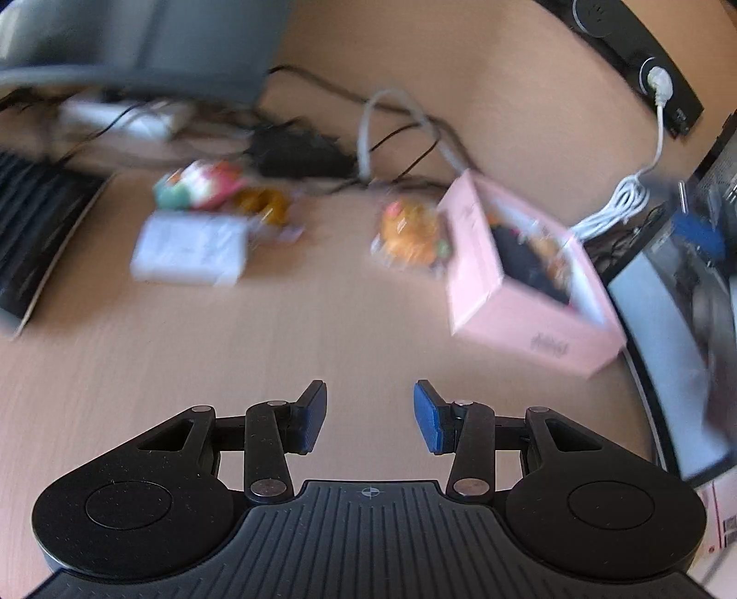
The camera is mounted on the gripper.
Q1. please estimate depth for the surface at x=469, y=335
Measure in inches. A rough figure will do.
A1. approximately 12in

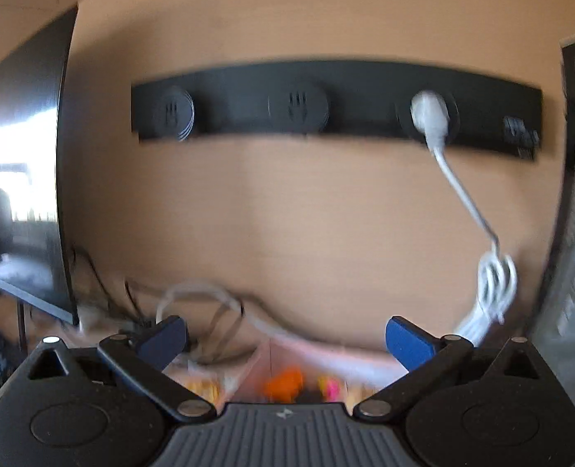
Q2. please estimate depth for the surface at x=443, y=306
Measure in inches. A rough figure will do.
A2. approximately 13in

